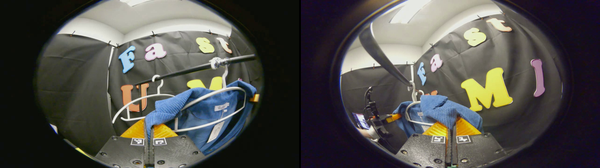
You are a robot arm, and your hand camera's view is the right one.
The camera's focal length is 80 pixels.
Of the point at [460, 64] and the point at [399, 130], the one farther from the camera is the point at [399, 130].
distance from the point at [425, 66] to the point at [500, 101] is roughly 1.067 m
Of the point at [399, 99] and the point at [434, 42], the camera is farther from the point at [434, 42].
